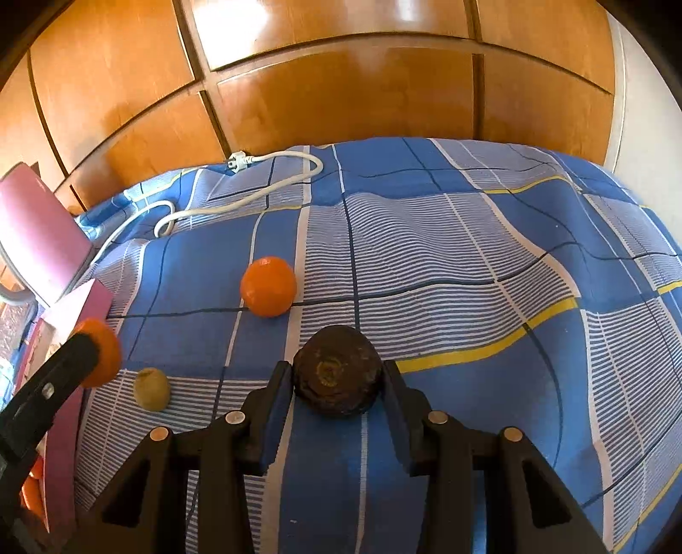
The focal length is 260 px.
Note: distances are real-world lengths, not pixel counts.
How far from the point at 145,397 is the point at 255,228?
6.31 inches

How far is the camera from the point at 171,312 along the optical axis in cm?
17.8

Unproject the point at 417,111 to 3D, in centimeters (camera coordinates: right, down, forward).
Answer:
(12.0, -27.0, 29.7)

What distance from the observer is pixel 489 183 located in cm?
21.8

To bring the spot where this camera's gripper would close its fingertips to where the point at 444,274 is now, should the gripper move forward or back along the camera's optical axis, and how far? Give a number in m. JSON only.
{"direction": "forward", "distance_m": 0.029}

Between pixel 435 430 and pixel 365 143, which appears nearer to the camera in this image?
pixel 435 430

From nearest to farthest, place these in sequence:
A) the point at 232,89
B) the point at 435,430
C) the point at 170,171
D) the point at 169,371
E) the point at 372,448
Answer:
1. the point at 435,430
2. the point at 372,448
3. the point at 169,371
4. the point at 232,89
5. the point at 170,171

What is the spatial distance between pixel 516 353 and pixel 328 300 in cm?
11.5

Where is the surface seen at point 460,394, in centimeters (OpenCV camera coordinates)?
(6.0, 4.7, 11.0)

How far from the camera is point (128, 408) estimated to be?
0.416ft

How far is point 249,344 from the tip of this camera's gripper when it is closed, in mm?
58

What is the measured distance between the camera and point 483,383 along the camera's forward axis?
10.9 centimetres

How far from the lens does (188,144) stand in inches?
12.45

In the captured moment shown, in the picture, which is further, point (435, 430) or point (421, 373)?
point (421, 373)

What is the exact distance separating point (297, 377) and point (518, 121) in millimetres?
487

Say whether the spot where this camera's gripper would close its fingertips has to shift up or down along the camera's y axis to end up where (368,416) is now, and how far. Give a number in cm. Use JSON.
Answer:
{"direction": "down", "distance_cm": 1.9}

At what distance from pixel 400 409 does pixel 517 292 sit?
111mm

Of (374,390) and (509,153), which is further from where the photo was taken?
(509,153)

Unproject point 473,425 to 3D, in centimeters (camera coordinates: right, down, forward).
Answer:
(6.3, 5.9, 9.7)

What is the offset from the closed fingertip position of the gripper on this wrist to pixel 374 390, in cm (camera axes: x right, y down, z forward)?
(1.5, 0.3, -2.5)

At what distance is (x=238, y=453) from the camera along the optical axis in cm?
6.5

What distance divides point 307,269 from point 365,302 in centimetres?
5.0

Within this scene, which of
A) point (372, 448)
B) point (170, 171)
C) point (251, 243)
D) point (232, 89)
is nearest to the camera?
point (372, 448)

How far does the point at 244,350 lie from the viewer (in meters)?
0.148

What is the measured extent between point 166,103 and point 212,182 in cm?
17.2

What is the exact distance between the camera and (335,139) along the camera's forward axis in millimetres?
336

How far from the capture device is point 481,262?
0.159m
